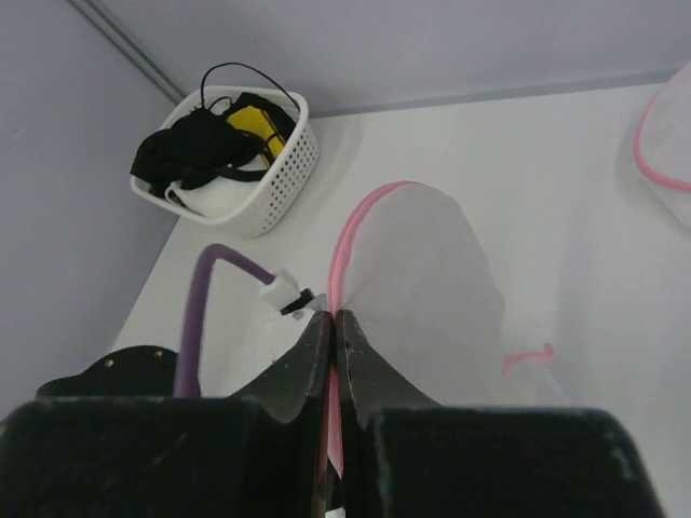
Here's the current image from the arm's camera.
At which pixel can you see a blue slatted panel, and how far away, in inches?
blue slatted panel not found
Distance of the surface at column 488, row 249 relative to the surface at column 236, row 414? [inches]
18 inches
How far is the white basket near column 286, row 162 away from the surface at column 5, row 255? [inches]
18 inches
